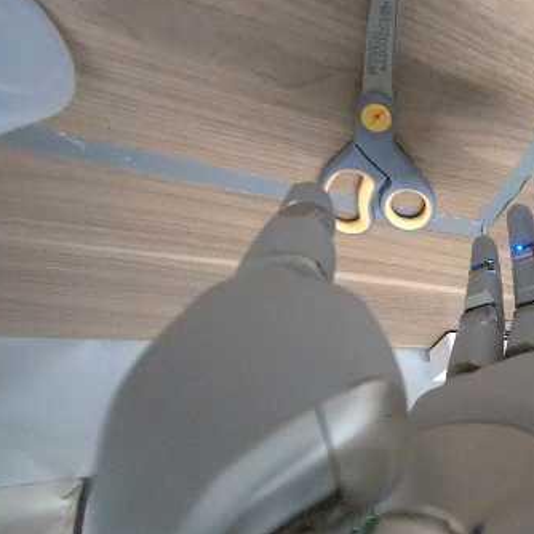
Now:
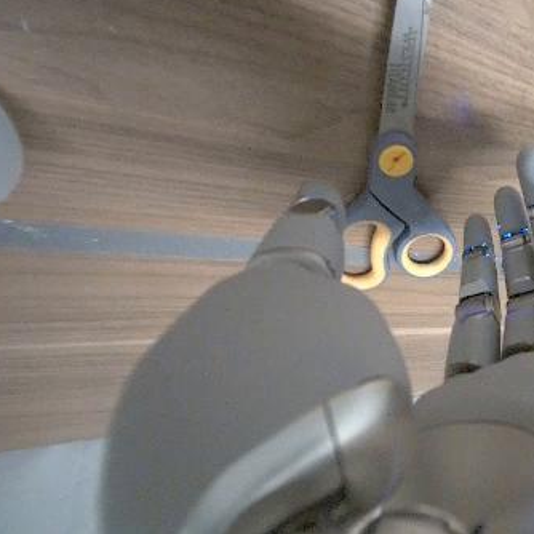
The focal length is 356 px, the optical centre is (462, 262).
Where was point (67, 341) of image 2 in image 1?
[102, 245]
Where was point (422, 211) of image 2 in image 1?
[403, 167]
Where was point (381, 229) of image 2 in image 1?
[366, 179]
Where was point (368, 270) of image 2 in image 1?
[356, 218]
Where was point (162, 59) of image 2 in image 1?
[184, 11]
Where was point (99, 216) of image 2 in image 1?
[132, 138]
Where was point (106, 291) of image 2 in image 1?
[134, 205]
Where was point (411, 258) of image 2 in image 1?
[395, 210]
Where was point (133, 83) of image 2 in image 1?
[161, 29]
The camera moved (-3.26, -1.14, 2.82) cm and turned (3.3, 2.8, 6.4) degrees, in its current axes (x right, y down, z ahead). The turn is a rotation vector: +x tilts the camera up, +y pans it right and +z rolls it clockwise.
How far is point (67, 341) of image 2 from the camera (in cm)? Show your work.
Same point in image 1: (102, 245)
Lens distortion: small, but non-square pixels can throw off triangulation
Depth by eye ≈ 21.9 cm
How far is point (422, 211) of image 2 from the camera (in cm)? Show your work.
Same point in image 1: (403, 167)
Lens distortion: small, but non-square pixels can throw off triangulation
Depth by eye ≈ 20.0 cm
